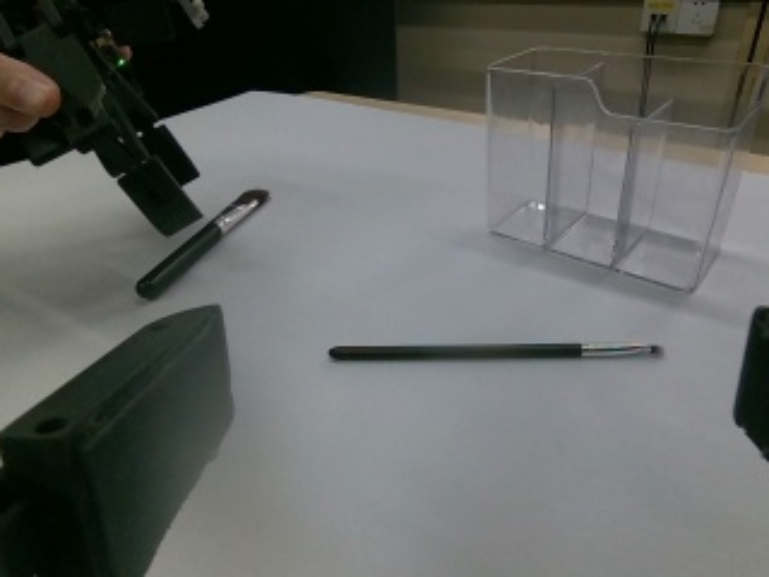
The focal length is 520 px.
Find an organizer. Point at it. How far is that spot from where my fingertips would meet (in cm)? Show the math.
Where the fingertips would meet: at (474, 327), depth ≈ 11.2 cm
Organizer: at (621, 128), depth ≈ 24.4 cm
Forward = object depth - fingertip depth = 24.4 - 11.2 = 13.2 cm
Right of the fingertips ≈ 8.0 cm
Down from the fingertips ≈ -8.4 cm
Straight-line distance = √(forward² + right² + down²) = √(13.2² + 8.0² + (-8.4)²) = 17.6 cm
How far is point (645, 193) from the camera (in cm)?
25.2
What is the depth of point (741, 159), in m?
0.25
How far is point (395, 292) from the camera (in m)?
0.28
